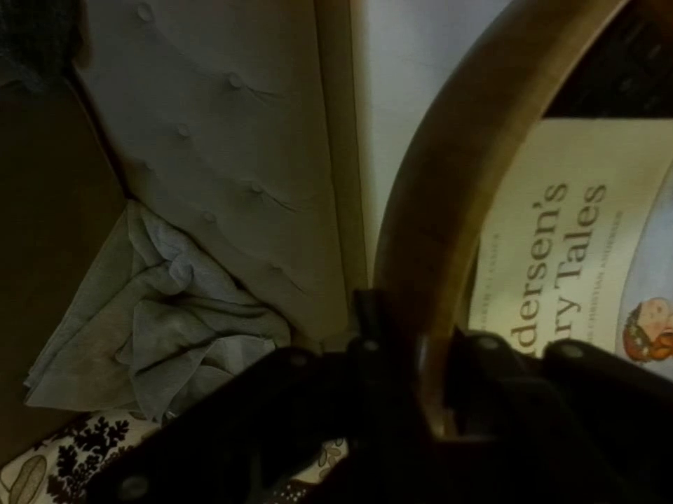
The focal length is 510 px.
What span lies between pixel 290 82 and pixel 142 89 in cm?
22.5

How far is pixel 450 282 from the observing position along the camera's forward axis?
123mm

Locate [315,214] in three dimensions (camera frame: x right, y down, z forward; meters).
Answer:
(-0.030, -0.054, 0.741)

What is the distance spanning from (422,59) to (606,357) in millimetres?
568

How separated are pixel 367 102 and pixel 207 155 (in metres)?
0.237

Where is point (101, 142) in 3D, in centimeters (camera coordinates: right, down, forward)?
(-35.9, -16.8, 76.6)

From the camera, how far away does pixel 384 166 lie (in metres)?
0.778

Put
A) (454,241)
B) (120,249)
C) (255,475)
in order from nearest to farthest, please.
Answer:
1. (255,475)
2. (454,241)
3. (120,249)

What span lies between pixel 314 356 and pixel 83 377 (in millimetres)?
846

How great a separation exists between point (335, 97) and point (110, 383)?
1.981ft

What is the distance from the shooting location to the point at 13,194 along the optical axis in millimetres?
684

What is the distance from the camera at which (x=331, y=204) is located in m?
0.763

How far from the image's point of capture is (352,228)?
851mm

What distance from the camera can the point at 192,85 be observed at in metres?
0.644

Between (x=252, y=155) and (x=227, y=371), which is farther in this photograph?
(x=227, y=371)

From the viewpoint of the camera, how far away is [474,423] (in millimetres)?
112

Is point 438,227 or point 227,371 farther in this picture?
point 227,371

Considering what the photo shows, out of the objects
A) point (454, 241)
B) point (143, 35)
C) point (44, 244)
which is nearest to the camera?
point (454, 241)

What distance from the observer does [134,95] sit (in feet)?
2.287

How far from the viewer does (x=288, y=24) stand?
0.564 meters

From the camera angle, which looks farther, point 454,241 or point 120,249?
point 120,249

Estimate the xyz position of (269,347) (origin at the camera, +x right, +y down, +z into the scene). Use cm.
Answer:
(-11.4, 16.2, 86.4)

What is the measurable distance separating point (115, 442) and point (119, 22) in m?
0.703
